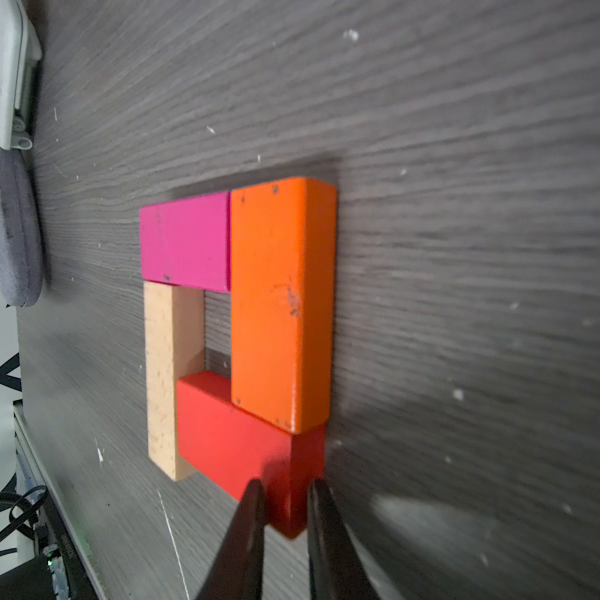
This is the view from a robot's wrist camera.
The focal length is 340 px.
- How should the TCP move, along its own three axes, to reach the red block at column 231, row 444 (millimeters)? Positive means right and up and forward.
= [-20, 3, 13]
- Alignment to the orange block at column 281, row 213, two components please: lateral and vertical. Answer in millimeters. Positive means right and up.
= [-4, 69]
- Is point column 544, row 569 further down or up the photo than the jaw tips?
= down
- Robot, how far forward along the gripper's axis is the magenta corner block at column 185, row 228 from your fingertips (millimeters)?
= 50
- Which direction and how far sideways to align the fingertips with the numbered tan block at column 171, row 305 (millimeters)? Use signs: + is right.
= -47
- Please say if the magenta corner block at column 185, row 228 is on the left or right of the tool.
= left
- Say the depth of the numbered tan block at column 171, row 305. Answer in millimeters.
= 127
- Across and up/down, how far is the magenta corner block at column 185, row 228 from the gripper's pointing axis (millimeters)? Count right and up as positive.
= [-38, 58]
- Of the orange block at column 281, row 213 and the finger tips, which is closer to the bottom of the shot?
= the finger tips
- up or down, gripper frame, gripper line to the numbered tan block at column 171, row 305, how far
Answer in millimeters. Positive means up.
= 30
